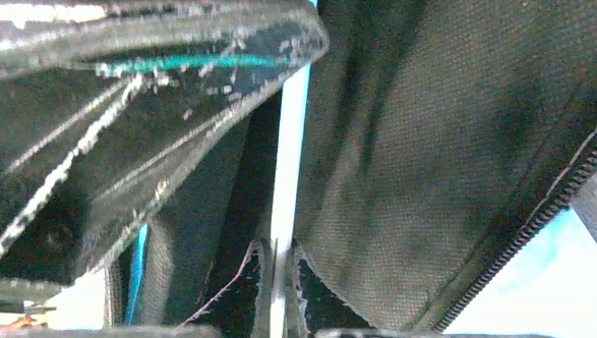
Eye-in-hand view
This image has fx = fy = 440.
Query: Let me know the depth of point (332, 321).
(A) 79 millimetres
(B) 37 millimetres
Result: (A) 79 millimetres
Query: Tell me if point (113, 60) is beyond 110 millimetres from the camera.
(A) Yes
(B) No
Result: (B) No
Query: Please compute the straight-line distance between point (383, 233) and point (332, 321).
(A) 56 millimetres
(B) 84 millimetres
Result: (B) 84 millimetres
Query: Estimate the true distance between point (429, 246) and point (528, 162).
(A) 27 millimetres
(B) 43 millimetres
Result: (B) 43 millimetres
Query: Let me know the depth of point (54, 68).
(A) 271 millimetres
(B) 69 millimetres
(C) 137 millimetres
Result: (B) 69 millimetres
